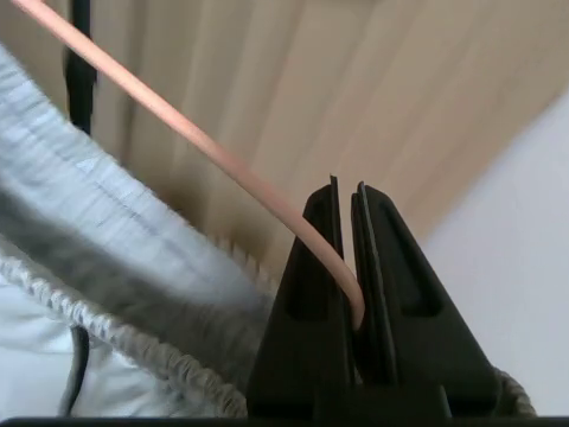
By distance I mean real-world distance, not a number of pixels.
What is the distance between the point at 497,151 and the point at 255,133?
55.4 centimetres

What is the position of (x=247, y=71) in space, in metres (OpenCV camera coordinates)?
(-0.064, -0.249, 0.686)

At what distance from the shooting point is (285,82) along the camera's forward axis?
714 mm

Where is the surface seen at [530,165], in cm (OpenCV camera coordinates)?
(54.1, -10.6, 80.0)

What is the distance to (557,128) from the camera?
2.436 ft

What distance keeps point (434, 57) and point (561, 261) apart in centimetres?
53.6

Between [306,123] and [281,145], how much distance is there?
0.07 m

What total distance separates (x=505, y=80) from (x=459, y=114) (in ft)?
0.34

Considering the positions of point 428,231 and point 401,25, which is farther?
point 428,231

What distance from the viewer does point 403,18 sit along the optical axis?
24.56 inches

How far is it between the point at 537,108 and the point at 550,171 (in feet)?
0.45

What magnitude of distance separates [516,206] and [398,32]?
49.7 cm

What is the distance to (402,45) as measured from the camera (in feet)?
2.15

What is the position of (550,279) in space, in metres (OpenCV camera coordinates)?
(0.610, 0.151, 0.828)

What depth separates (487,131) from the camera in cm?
80.4

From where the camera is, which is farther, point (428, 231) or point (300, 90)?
point (428, 231)

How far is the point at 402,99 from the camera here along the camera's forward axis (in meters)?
0.74

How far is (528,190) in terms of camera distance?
2.683ft

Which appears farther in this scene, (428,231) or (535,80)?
(428,231)

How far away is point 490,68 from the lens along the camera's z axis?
687 millimetres

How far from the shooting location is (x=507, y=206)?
0.86m
